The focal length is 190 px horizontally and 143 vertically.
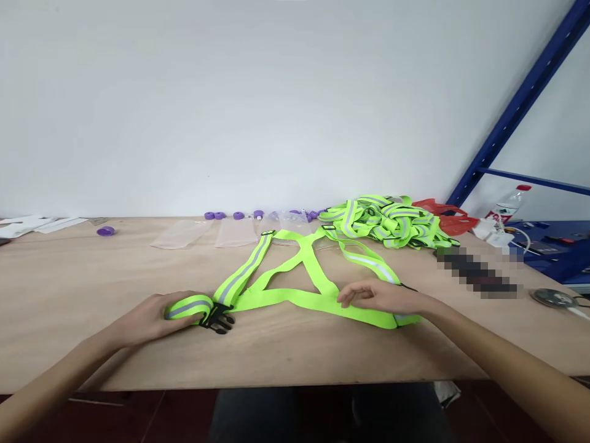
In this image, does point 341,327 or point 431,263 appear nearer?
point 341,327

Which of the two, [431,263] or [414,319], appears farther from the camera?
[431,263]

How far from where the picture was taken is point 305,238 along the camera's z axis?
0.541m

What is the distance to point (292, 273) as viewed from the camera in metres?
0.467

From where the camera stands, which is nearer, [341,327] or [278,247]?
[341,327]

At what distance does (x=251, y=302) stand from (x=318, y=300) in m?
0.133

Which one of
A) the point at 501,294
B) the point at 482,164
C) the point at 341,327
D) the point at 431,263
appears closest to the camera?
the point at 341,327

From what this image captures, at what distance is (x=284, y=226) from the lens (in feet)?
1.948

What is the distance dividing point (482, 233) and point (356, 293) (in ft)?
2.164

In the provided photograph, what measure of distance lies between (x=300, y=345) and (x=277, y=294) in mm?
114

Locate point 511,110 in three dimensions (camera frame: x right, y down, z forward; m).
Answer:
(0.605, -0.412, 0.537)

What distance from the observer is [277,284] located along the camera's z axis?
423 mm

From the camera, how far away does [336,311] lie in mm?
363

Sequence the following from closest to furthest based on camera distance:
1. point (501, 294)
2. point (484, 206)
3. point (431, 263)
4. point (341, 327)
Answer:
point (341, 327) < point (501, 294) < point (431, 263) < point (484, 206)

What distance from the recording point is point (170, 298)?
324mm

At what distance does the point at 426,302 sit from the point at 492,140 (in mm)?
711

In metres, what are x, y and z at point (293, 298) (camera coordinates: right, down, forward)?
(-0.004, 0.204, 0.385)

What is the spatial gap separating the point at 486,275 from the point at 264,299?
0.524 meters

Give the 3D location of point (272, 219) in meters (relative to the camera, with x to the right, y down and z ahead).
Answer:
(-0.089, -0.013, 0.724)

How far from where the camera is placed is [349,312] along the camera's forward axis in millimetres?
358

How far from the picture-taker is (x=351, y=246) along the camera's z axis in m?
0.561

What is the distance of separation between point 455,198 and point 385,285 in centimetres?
67.9

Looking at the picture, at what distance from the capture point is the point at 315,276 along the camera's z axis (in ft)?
1.459
